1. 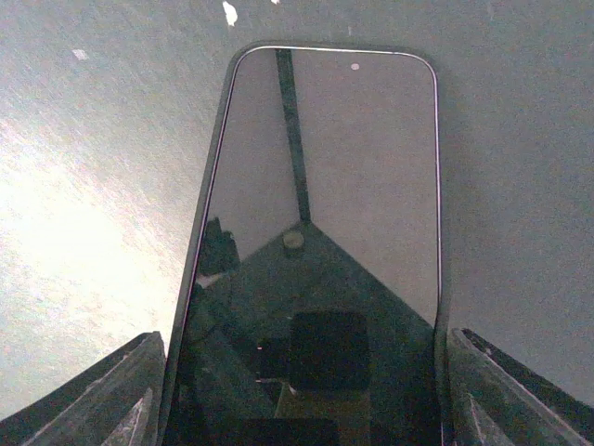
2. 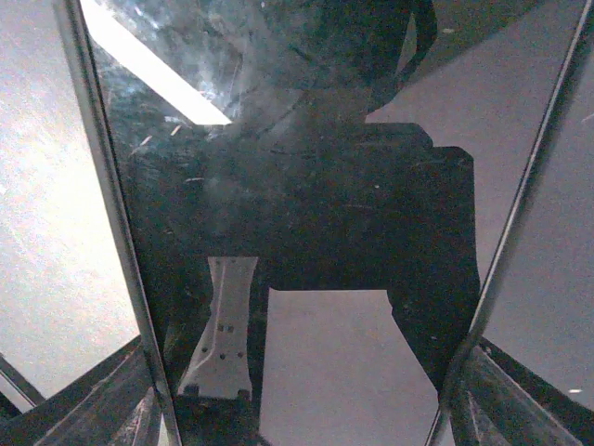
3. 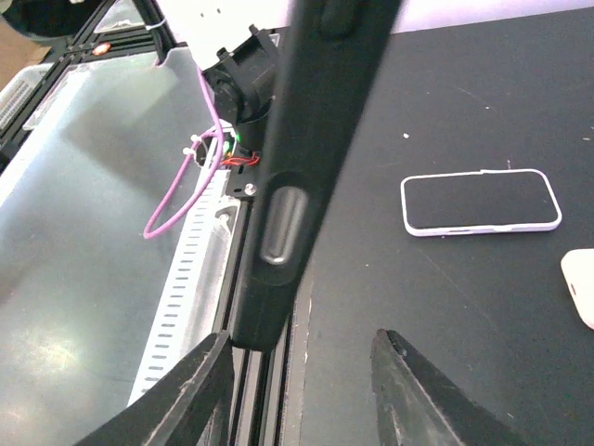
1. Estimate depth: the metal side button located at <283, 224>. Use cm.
Approximately 6.2 centimetres.
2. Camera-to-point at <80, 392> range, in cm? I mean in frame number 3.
Approximately 37.0 centimetres.
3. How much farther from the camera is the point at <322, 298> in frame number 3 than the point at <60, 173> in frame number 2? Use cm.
19.1 centimetres.
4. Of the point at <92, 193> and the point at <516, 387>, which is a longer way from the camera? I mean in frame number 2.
The point at <92, 193>.
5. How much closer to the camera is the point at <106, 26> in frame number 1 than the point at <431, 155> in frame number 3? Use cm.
31.2 centimetres.
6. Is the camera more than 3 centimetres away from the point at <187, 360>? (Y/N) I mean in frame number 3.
Y.
